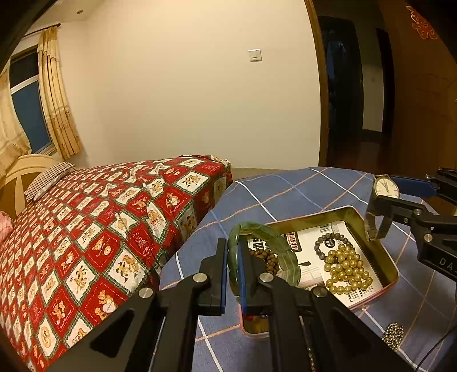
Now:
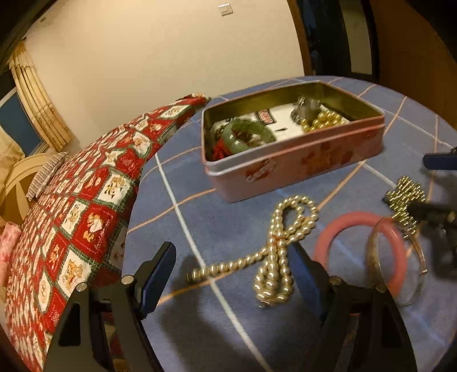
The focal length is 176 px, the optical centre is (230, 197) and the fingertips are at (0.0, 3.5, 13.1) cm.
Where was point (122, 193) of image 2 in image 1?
[137, 280]
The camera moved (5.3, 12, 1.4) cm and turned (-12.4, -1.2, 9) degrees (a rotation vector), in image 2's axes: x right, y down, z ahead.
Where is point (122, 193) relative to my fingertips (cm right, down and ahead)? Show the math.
In image 1: (137, 280)
Lens distortion: too large to triangulate
Estimated depth ≈ 27.2 cm
Right of the camera ≈ -19.2 cm
Down from the camera ≈ -0.6 cm
From the fingertips = (right, down, depth) − fingertips = (-19.2, -0.6, 27.2) − (0.0, 3.5, 13.1) = (-19.2, -4.1, 14.1) cm
If I closed now, would that point be between the fingertips? no
